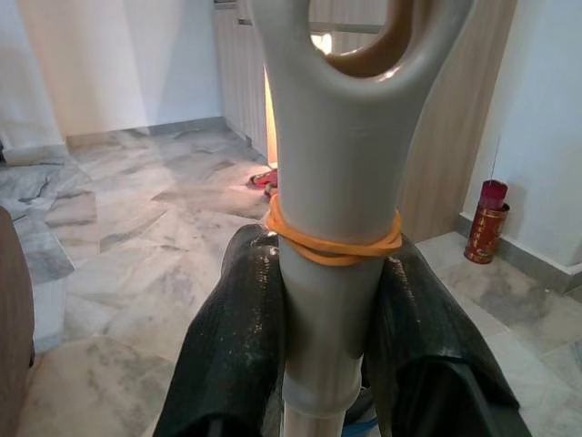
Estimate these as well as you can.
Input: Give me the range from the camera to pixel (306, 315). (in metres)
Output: 0.073 m
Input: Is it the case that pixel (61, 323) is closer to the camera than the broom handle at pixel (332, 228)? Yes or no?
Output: no
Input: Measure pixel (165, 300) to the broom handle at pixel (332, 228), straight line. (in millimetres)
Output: 1277 mm
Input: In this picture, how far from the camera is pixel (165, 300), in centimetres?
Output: 122.8 cm
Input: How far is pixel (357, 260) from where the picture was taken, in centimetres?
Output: 6.3 cm
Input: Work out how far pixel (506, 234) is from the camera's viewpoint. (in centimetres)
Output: 140.5 cm
